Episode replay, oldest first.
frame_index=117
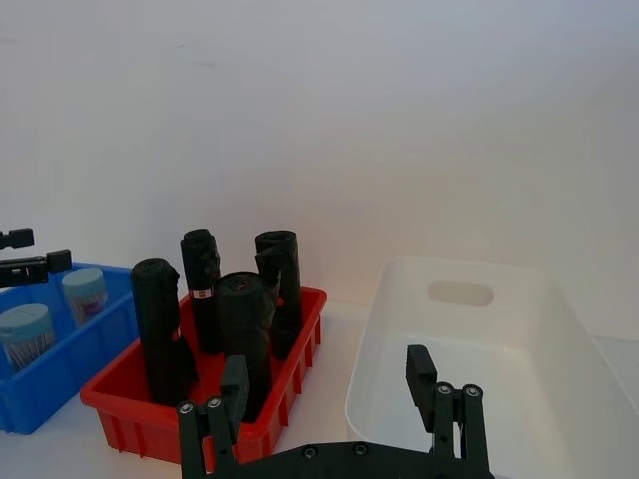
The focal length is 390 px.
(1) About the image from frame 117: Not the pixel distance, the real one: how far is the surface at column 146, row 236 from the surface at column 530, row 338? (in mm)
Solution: 621 millimeters
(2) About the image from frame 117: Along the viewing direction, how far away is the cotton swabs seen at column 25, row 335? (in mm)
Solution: 446 millimeters
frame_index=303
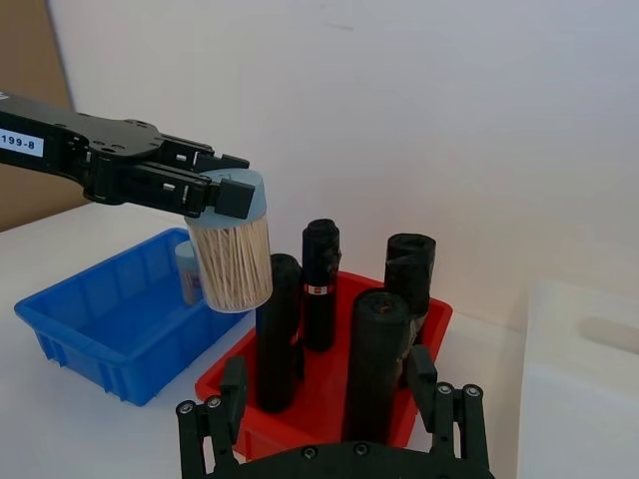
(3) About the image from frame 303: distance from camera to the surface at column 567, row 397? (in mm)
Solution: 418 millimeters
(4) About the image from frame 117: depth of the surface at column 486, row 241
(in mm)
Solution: 527 millimeters
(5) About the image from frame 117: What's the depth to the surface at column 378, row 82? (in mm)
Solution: 485 millimeters
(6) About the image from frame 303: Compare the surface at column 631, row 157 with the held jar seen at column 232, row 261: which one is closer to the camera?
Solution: The held jar seen at column 232, row 261
